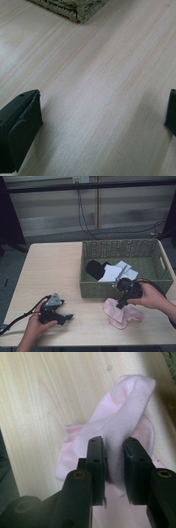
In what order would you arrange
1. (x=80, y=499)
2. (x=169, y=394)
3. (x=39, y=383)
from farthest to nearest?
(x=39, y=383) > (x=169, y=394) > (x=80, y=499)

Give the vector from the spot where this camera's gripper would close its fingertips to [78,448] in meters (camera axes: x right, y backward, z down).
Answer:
(-0.026, -0.050, 0.002)

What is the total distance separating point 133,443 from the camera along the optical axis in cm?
9.5

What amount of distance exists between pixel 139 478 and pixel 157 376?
117mm

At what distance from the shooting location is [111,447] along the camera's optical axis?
10.4 cm

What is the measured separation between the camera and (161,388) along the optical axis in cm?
14.8

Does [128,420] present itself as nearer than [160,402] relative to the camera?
Yes

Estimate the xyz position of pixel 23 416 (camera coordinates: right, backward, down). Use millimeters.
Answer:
(-76, -194, -28)

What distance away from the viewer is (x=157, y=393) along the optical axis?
14.9cm

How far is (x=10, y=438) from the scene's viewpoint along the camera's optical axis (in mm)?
200

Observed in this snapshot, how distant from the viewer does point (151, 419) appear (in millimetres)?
150

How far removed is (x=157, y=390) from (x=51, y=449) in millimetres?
127

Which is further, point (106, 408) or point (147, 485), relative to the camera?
point (106, 408)

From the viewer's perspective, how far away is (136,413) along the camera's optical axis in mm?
101

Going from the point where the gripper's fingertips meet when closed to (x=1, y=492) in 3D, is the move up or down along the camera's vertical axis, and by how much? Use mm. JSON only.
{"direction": "down", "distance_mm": 94}

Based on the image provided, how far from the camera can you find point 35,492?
0.188 metres

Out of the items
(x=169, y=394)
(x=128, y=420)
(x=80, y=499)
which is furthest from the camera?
(x=169, y=394)

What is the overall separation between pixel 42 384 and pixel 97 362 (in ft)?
0.223

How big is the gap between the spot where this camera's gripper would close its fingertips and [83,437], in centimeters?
5.2

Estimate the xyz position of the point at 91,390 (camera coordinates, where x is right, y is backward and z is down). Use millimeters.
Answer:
(4, -169, -53)

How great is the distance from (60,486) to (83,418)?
0.258 ft

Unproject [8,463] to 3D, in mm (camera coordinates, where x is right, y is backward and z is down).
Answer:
(-166, -344, 48)

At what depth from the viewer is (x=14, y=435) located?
0.198m

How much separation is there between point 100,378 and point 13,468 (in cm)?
14.6

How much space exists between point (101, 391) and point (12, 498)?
0.268 m

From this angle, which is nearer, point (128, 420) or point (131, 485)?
point (131, 485)

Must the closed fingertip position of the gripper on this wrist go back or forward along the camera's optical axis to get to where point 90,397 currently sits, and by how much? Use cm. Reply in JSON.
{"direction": "forward", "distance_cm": 5.8}
